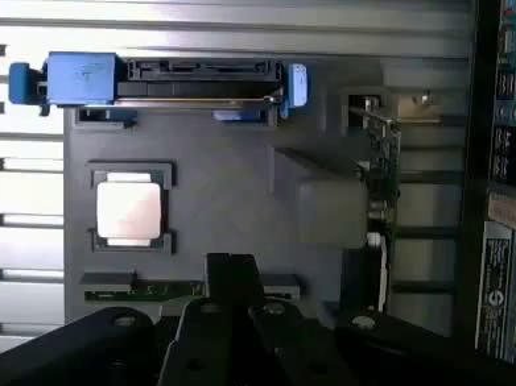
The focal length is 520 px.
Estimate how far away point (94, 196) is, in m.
0.36
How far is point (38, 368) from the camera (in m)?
0.09
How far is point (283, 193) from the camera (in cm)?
32.2
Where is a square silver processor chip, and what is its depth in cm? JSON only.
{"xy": [127, 204], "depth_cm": 34.3}
